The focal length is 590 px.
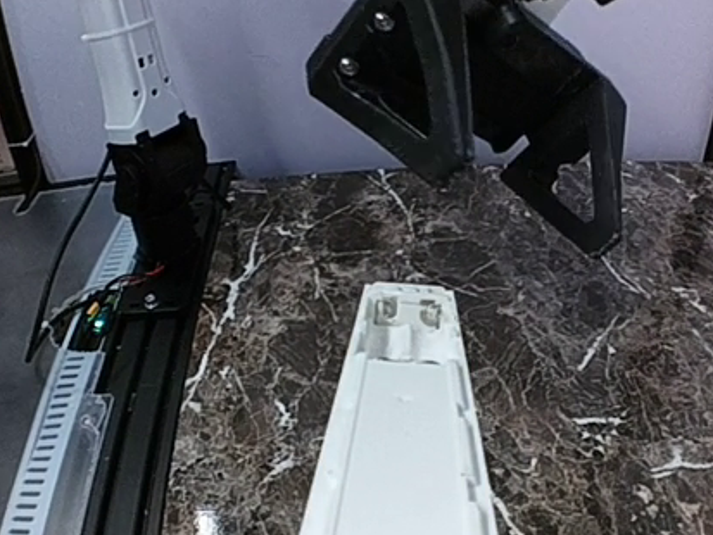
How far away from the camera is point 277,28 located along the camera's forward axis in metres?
0.673

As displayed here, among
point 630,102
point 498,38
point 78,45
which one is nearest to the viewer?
point 498,38

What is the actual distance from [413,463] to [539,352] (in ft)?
1.337

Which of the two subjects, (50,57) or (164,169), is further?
(50,57)

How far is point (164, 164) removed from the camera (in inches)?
19.96

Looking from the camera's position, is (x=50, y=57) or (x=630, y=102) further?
(x=630, y=102)

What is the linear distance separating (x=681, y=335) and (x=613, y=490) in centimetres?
18.9

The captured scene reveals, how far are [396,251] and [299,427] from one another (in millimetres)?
234

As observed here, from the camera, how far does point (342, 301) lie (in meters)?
0.538

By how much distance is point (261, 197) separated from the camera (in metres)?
0.704

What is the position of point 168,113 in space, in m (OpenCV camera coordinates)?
(-0.168, -0.138, 0.499)

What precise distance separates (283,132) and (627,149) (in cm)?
49.5

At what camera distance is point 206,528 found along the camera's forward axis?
356 millimetres

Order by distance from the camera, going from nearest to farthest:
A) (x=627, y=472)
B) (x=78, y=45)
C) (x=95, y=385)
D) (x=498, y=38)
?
(x=498, y=38) → (x=627, y=472) → (x=95, y=385) → (x=78, y=45)

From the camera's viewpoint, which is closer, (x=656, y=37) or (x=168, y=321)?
(x=168, y=321)

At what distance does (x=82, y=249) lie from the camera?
628 mm

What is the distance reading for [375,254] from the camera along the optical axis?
0.596 metres

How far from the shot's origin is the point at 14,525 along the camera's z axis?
1.145ft

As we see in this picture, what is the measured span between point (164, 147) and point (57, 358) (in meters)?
0.213

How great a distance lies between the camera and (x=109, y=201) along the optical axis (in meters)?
0.714

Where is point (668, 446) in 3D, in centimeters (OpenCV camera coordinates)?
(23.2, 13.2, 38.4)

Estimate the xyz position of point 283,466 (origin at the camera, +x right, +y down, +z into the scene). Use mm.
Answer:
(-52, 138, 395)

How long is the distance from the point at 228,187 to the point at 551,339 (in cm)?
43.4
